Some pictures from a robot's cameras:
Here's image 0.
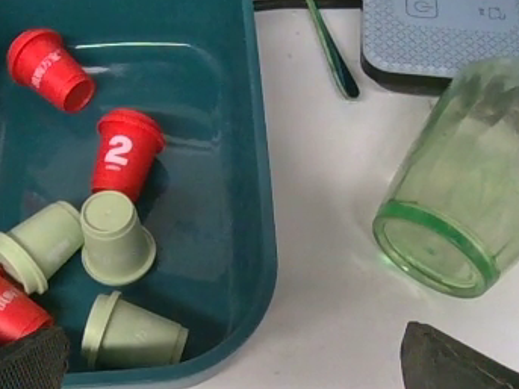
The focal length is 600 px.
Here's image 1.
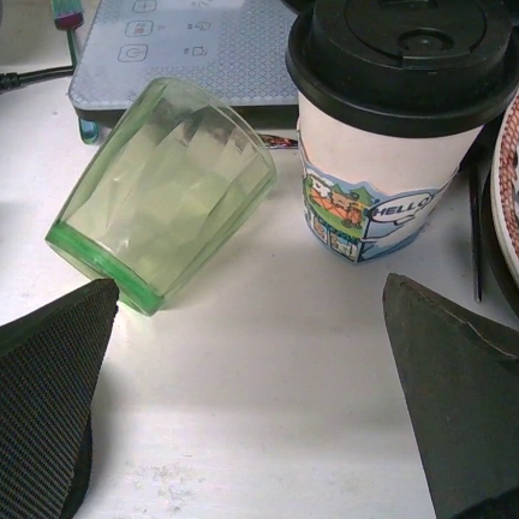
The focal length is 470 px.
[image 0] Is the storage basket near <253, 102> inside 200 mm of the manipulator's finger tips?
yes
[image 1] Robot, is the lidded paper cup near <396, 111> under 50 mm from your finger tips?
no
